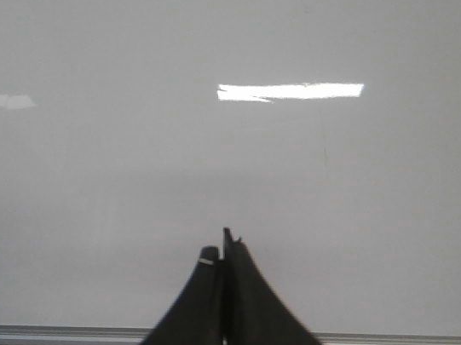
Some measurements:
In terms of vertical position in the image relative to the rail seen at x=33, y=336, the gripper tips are further up.
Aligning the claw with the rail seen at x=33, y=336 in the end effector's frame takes 6.7 in left and 8.2 in down.
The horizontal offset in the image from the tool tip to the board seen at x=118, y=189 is 3.6 in left.
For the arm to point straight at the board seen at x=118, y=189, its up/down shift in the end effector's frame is 3.1 in down.
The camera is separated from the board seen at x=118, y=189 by 14.3 in.
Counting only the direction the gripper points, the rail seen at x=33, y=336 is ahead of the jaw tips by 7.9 in.
